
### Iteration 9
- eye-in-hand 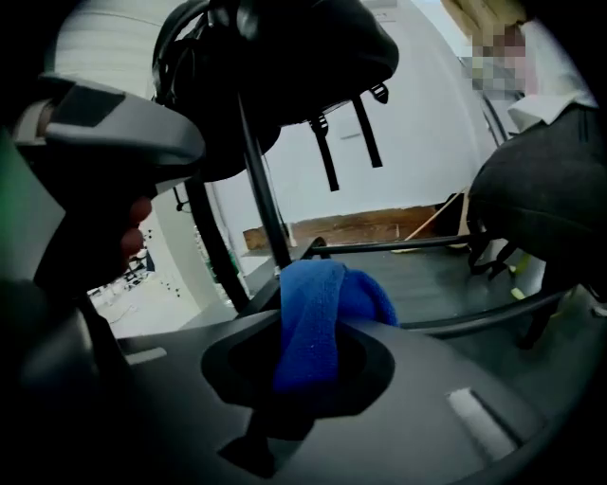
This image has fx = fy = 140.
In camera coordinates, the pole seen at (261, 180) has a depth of 16.3 centimetres.
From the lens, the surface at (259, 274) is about 59.1 centimetres away.
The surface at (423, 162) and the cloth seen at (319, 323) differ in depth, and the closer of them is the cloth seen at (319, 323).

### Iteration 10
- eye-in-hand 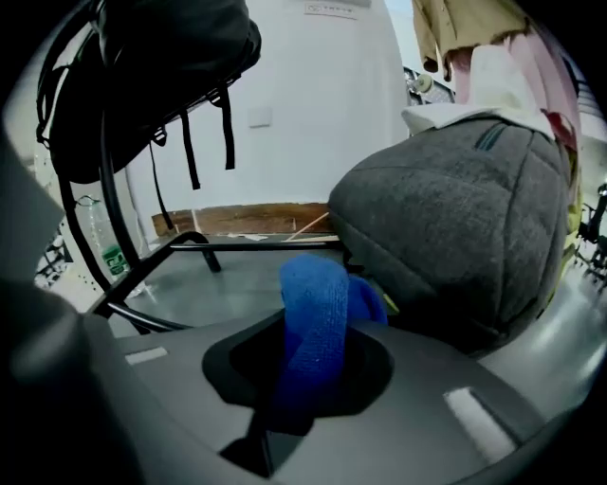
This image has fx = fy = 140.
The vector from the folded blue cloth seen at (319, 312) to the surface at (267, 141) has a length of 64.7 centimetres.
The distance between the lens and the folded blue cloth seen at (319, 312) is 8.2 centimetres.
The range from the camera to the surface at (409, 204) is 8.4 centimetres.
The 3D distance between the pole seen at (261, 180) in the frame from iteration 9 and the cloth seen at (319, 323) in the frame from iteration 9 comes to 16.1 centimetres.
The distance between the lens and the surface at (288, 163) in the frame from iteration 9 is 66.0 centimetres.
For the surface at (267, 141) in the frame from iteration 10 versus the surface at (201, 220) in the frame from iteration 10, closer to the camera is the surface at (267, 141) in the frame from iteration 10.
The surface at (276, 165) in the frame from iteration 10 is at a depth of 55.7 centimetres.
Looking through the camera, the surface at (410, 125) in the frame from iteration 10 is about 15.6 centimetres away.
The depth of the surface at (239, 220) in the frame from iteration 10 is 64.8 centimetres.
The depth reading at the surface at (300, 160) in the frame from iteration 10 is 55.0 centimetres.
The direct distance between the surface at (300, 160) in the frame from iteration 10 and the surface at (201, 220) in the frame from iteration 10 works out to 56.9 centimetres.
